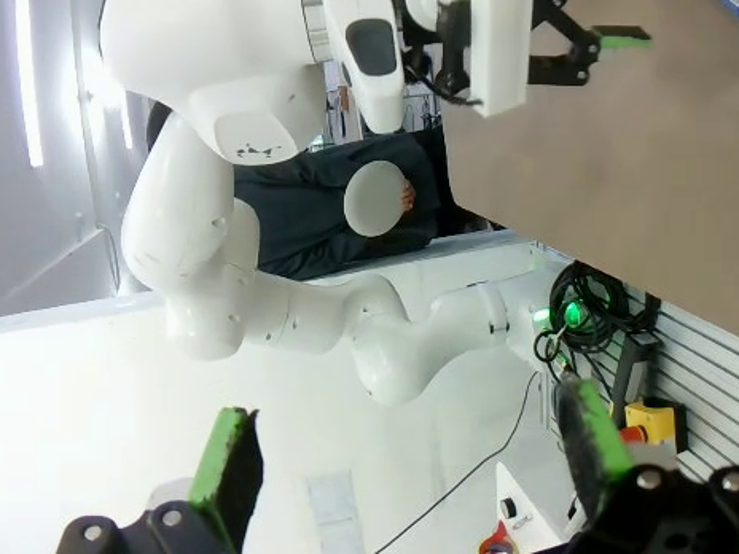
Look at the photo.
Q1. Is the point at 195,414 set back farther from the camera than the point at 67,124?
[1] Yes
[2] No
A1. [2] No

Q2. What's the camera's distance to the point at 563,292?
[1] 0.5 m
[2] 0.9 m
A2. [2] 0.9 m

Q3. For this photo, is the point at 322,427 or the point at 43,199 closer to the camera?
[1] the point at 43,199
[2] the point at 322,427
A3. [2] the point at 322,427

